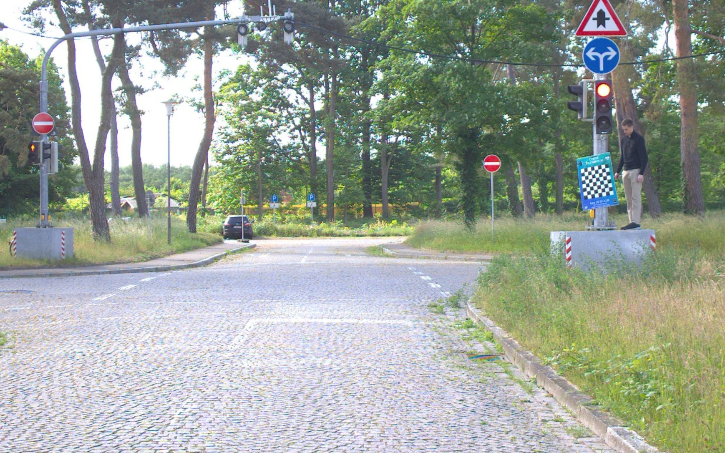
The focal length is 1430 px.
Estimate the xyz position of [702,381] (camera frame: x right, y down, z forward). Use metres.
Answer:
(2.41, 1.10, 10.18)

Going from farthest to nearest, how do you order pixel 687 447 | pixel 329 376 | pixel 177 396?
pixel 329 376 > pixel 177 396 > pixel 687 447

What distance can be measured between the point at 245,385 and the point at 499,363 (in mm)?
3998

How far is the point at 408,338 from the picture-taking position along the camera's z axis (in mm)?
17348

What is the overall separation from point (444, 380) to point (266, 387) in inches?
72.1

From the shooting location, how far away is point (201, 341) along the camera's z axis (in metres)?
16.7

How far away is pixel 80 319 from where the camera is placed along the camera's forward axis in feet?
69.7

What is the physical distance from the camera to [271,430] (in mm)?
9921

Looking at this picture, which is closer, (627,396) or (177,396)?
(627,396)

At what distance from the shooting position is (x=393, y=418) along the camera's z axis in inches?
420

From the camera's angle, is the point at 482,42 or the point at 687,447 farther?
the point at 482,42

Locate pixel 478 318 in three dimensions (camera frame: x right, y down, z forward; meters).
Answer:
(1.69, 1.33, 20.89)

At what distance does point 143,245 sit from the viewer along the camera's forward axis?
45.9m

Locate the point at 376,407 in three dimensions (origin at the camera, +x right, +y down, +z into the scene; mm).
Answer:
(105, 1405, 11173)

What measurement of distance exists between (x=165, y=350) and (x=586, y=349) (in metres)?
4.76

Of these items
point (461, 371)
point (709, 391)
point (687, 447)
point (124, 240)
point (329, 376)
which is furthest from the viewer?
point (124, 240)

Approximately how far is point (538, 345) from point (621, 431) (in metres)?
5.60

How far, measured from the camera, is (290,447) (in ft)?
30.6

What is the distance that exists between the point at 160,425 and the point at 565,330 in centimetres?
566

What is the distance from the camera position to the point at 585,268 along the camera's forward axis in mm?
22242

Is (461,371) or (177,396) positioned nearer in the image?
(177,396)

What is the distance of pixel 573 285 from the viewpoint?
62.2ft

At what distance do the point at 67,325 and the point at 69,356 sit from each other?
5081mm
